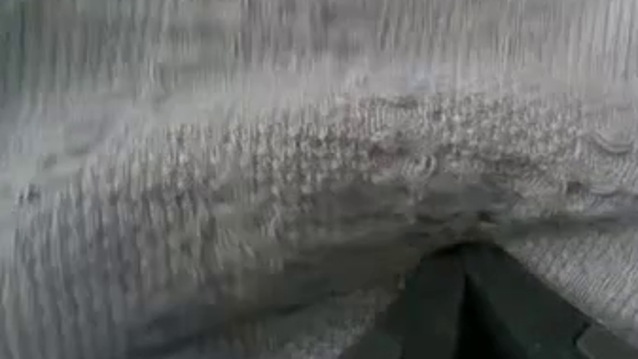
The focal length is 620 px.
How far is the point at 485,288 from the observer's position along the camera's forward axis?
8.4 centimetres

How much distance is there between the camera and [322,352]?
0.10m

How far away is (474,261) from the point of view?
0.09 m

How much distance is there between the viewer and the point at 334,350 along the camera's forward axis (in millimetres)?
103

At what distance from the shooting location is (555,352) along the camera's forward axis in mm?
64

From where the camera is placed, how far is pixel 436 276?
0.290 ft

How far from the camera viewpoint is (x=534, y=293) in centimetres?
8.0
